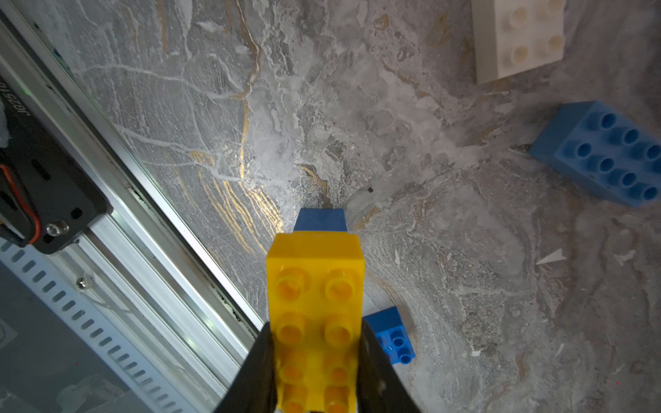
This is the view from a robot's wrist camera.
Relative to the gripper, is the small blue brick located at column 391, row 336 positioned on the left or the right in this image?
right
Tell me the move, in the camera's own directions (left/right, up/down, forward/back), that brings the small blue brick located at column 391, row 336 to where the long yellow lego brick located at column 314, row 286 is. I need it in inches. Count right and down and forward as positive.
(-2.3, -2.7, -4.1)
